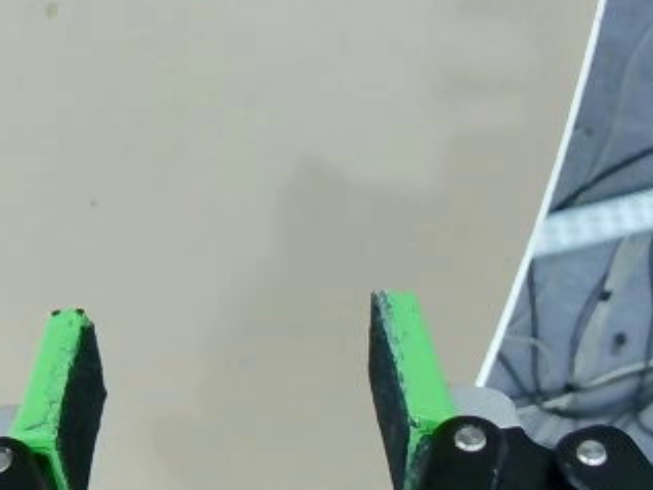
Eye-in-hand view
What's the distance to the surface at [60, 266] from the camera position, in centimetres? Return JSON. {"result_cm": 33.5}
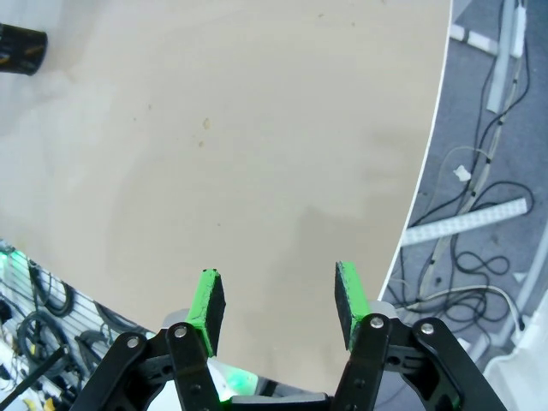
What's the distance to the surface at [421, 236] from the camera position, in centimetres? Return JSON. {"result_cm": 112.7}
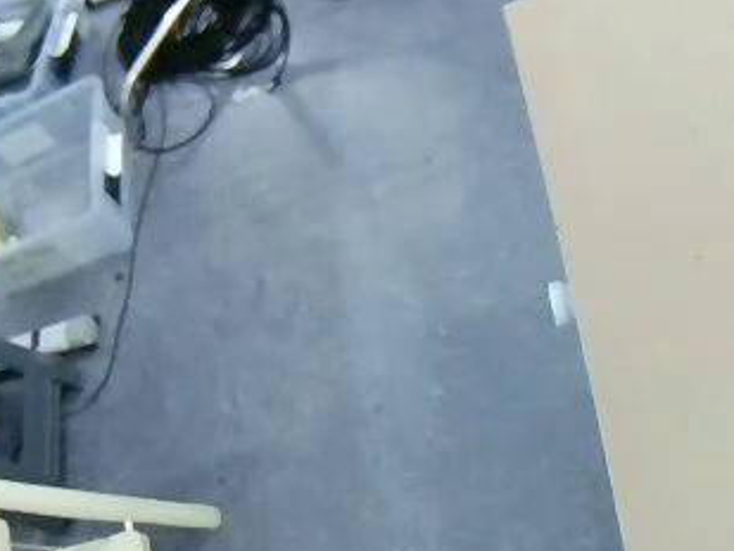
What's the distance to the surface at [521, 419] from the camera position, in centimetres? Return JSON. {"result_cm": 136.4}
